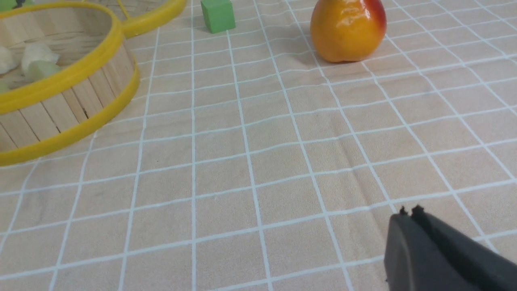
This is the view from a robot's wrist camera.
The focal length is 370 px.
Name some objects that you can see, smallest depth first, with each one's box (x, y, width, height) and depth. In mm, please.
yellow rimmed wooden basket: [0, 1, 140, 165]; 357 mm
pale green object: [26, 60, 36, 21]; 369 mm
red yellow apple: [310, 0, 77, 63]; 376 mm
pale green object: [0, 80, 10, 13]; 390 mm
white object: [21, 42, 39, 35]; 403 mm
white object: [0, 46, 19, 28]; 419 mm

